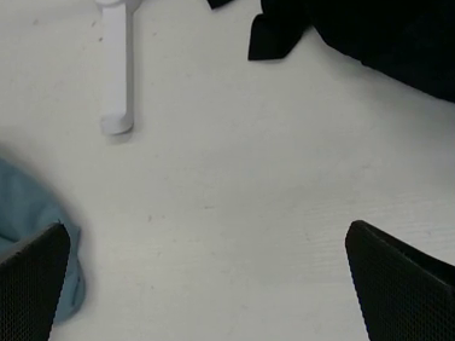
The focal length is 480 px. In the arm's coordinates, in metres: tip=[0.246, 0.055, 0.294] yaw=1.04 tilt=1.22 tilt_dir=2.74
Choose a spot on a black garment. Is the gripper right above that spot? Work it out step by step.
Black garment: at (442, 16)
Spot straight below the gripper: (320, 286)
Offset right in the image ≈ 0.106 m
Offset up in the image ≈ 0.159 m
Image right, in the arm's axes = (cos(yaw), sin(yaw)) = (cos(1.04), sin(1.04)) = (0.506, 0.862)
Image up, in the arm's axes = (-sin(yaw), cos(yaw)) = (-0.862, 0.506)
Move = offset right · image right + offset up · image up = 0.106 · (0.506, 0.862) + 0.159 · (-0.862, 0.506) = (-0.083, 0.172) m
Target = tip + move = (0.246, 0.055) + (-0.083, 0.172) = (0.163, 0.227) m
Distance to move = √((-0.083)² + 0.172²) = 0.191 m
Lined up (within 0.02 m)? 0.191 ≥ 0.02, so no
